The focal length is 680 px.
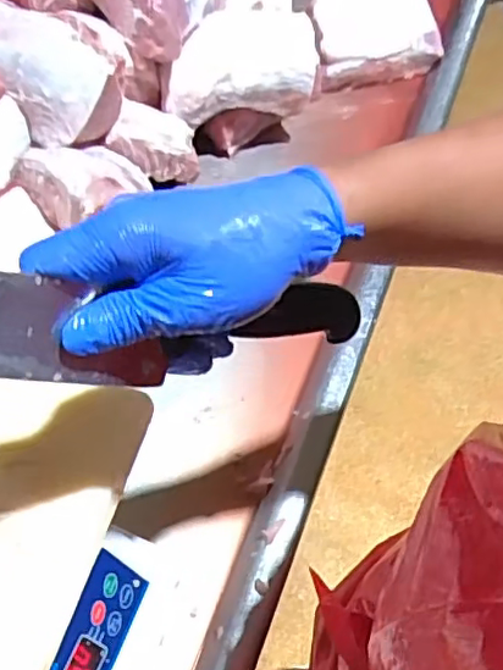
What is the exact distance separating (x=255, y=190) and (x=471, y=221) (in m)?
0.111

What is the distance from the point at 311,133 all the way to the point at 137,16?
0.259 m

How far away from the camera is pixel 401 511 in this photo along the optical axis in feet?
5.040

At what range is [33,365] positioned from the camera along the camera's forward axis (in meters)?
0.308

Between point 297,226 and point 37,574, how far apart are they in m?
0.258

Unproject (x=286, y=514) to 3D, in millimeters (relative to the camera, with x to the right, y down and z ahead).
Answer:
(31, 158, 583)

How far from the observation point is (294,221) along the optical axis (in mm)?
315

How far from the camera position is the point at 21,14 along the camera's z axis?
2.361 feet

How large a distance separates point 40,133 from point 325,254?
47.4cm

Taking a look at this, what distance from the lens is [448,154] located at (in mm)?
349

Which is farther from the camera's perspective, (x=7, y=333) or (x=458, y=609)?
(x=7, y=333)

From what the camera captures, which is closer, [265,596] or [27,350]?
[27,350]

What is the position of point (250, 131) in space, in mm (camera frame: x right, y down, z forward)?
(-4, -230, 879)

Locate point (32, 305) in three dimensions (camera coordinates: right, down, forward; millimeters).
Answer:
(-97, -11, 304)

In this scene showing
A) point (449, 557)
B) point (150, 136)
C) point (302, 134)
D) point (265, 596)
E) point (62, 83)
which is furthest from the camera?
point (302, 134)

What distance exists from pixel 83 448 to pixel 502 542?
27.1 centimetres

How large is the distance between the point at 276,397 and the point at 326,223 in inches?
14.55

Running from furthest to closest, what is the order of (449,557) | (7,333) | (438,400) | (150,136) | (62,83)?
(438,400)
(150,136)
(62,83)
(7,333)
(449,557)

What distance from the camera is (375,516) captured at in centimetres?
150.2

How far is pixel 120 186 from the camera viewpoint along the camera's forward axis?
2.156ft

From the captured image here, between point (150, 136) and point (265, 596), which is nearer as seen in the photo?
point (265, 596)

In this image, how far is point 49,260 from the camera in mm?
301

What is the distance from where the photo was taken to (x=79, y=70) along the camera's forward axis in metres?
0.682
